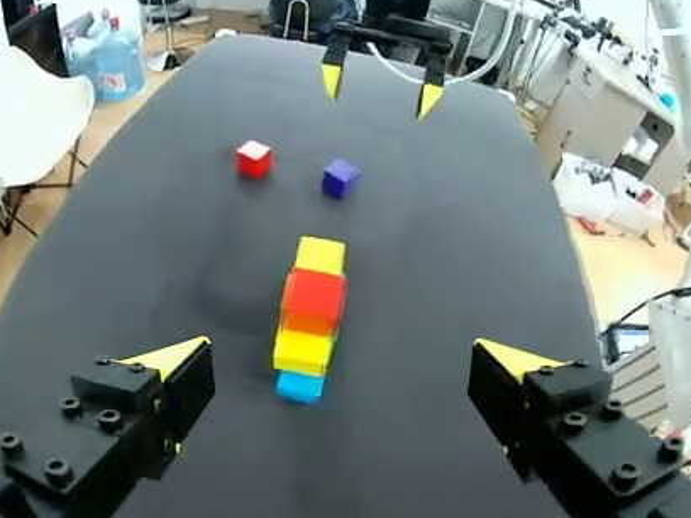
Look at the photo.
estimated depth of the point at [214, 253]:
0.345m
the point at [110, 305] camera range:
0.287m
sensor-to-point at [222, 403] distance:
0.265m
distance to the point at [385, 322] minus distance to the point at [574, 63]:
-1.224m
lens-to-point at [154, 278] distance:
0.314m
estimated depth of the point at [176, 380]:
0.082m
